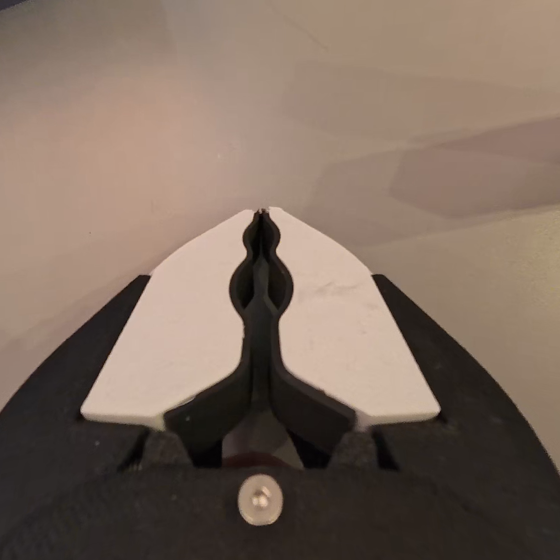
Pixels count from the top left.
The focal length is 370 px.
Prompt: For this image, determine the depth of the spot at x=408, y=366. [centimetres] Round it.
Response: Along the camera's viewing axis, the spot at x=408, y=366 is 7cm out.

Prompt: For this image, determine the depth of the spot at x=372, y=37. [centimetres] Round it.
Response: Along the camera's viewing axis, the spot at x=372, y=37 is 15cm out.

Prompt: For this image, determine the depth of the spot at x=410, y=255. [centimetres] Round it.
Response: Along the camera's viewing axis, the spot at x=410, y=255 is 14cm out.

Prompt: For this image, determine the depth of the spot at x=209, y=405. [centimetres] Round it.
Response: Along the camera's viewing axis, the spot at x=209, y=405 is 7cm out.

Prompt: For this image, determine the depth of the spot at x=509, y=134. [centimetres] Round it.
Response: Along the camera's viewing axis, the spot at x=509, y=134 is 14cm out.

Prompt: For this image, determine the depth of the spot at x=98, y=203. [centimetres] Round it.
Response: Along the camera's viewing axis, the spot at x=98, y=203 is 15cm out.

